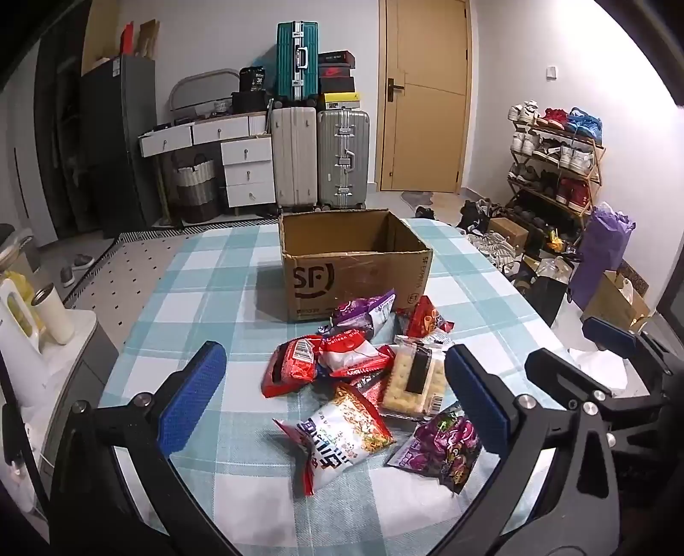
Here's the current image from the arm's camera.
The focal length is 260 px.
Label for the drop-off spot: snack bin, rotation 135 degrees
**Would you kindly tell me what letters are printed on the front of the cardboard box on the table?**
The letters "SF" are printed on the front of the box.

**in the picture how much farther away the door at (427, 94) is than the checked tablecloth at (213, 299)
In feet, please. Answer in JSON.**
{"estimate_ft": 4.8}

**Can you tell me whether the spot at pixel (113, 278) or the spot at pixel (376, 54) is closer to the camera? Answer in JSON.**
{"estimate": "spot at pixel (113, 278)"}

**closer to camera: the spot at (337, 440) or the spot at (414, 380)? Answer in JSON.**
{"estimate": "spot at (337, 440)"}

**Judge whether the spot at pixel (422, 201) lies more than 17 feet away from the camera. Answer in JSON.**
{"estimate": false}

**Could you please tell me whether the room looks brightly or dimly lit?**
The room looks brightly lit.

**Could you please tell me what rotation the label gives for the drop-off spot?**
135 degrees

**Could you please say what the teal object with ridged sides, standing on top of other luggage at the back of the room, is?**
It is a hard-shell suitcase.

